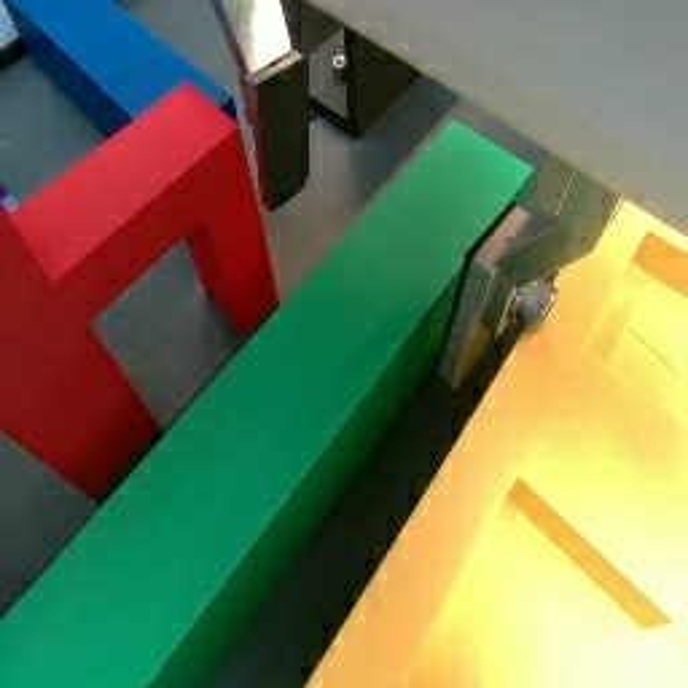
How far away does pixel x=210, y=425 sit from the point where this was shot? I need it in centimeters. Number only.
12.2
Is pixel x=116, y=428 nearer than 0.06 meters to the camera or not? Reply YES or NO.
NO
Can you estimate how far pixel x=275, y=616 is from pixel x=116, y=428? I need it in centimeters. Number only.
7.3
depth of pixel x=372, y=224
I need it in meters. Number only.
0.151
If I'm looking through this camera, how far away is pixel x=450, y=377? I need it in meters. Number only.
0.137
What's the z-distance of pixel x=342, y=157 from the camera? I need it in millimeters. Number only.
223
